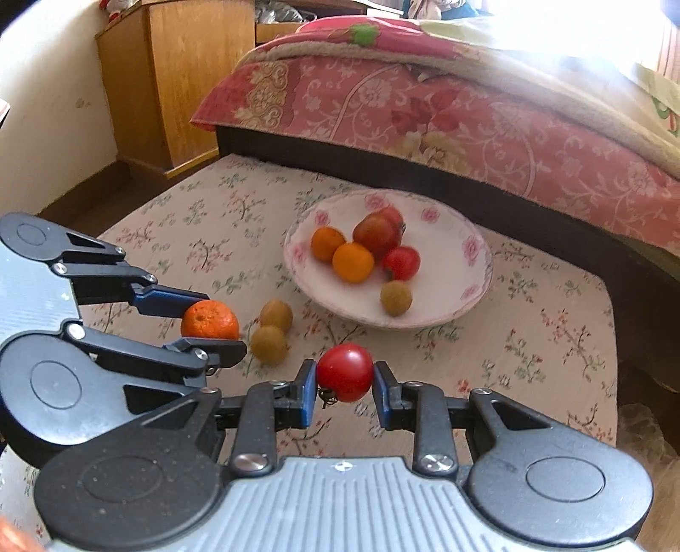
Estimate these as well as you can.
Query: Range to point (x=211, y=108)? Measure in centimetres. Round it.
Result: 41cm
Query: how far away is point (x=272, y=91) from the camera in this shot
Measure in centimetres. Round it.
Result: 39cm
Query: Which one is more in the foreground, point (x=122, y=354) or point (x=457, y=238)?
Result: Point (x=122, y=354)
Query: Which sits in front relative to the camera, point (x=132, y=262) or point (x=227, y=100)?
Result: Point (x=132, y=262)
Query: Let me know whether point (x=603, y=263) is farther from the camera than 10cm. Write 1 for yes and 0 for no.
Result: 1
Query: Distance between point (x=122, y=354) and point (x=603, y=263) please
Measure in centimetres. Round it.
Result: 43cm
